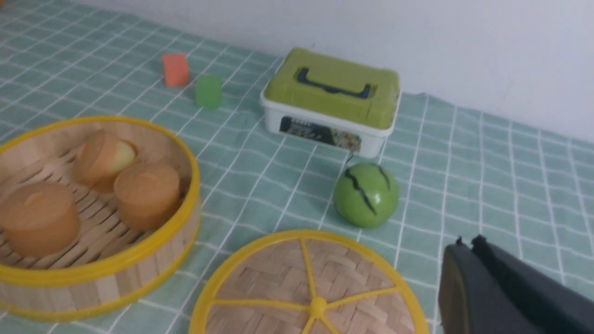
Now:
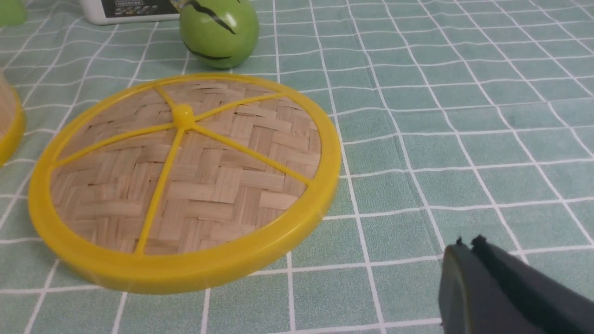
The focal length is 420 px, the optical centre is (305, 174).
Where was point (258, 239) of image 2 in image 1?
out of view
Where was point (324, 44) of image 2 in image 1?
[446, 227]
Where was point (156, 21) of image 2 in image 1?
[315, 145]
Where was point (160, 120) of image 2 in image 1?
[298, 295]
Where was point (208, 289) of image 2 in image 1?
out of view
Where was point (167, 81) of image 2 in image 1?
[310, 236]
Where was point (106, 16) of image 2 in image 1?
[280, 129]
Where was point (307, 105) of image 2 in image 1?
[415, 311]
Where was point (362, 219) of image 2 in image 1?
out of view
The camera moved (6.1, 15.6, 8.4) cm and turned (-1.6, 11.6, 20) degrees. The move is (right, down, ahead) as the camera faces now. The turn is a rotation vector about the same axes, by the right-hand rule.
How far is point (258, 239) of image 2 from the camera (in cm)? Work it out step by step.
In image 1: out of view, so can't triangulate
Depth ≈ 25.3 cm
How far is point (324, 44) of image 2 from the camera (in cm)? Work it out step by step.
In image 1: (446, 227)
Lens distortion: small
Corrected for the turn = (446, 227) rotated by (1.6, -11.6, -20) degrees = (365, 179)
Disparity in y = 179 - 44 = 135 px
Pixels from centre = 179 - 174 = 5 px
Depth = (focal length × move down - pixels from centre × move ahead) / disparity = (420 × 15.6 - 5 × 8.4) / 135 = (6552 - 42) / 135 = 6510 / 135 = 48.2 cm
